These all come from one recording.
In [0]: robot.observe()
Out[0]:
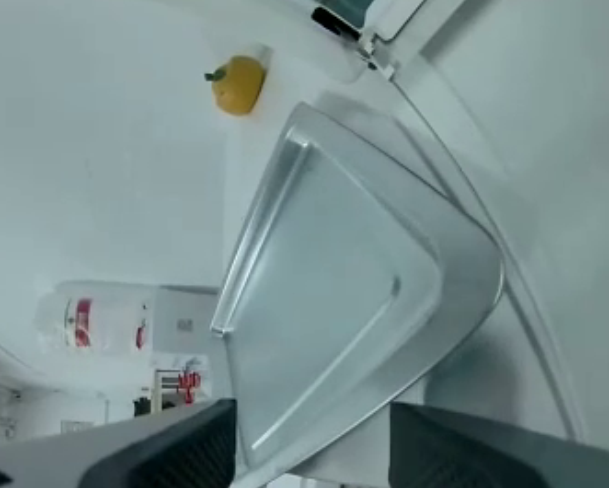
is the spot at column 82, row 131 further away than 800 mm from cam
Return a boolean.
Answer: False
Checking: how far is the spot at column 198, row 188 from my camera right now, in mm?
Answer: 695 mm
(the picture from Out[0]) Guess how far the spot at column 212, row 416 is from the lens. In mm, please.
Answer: 74 mm
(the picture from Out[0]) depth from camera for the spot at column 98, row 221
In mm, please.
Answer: 717 mm
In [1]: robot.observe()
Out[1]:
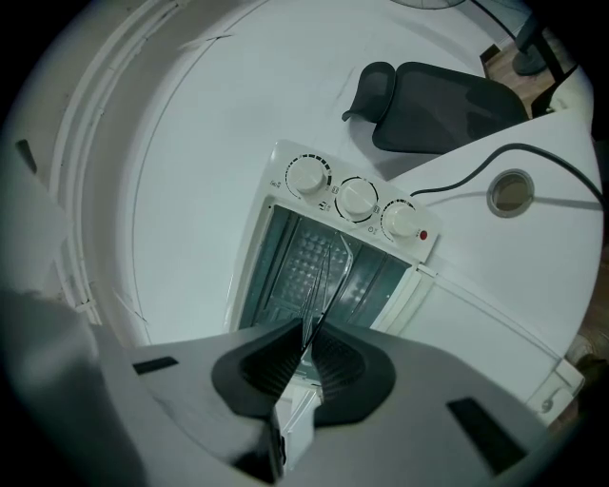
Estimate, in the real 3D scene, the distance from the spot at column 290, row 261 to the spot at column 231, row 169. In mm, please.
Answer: 494 mm
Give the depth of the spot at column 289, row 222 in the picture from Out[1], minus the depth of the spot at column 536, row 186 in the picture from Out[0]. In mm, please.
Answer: 166 mm
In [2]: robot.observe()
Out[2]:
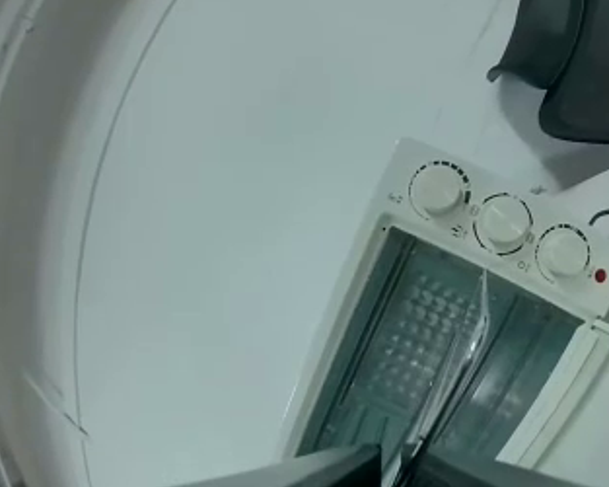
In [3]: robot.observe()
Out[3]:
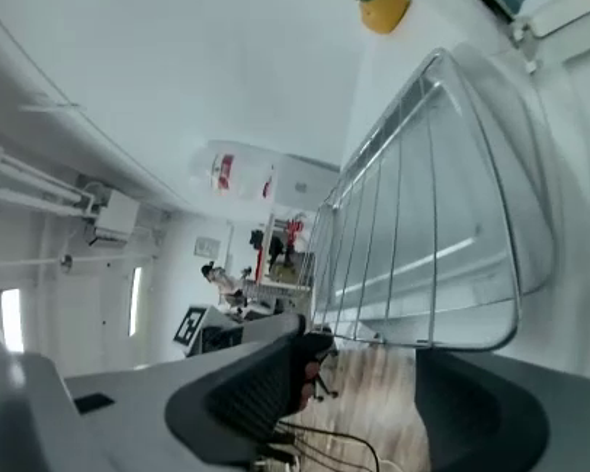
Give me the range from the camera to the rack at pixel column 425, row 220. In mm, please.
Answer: 151 mm
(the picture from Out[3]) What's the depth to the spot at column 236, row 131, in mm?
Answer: 1029 mm
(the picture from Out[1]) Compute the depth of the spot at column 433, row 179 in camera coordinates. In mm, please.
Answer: 227 mm
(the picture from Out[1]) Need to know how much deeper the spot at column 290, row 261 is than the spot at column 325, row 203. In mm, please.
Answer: 281 mm
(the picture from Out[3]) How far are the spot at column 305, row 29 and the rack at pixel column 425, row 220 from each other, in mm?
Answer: 571 mm
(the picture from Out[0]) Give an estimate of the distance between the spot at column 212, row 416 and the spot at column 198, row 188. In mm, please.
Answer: 698 mm
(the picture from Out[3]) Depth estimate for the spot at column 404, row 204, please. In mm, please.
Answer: 181 mm
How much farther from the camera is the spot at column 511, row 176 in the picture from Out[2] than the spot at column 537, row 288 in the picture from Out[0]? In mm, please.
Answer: 477 mm
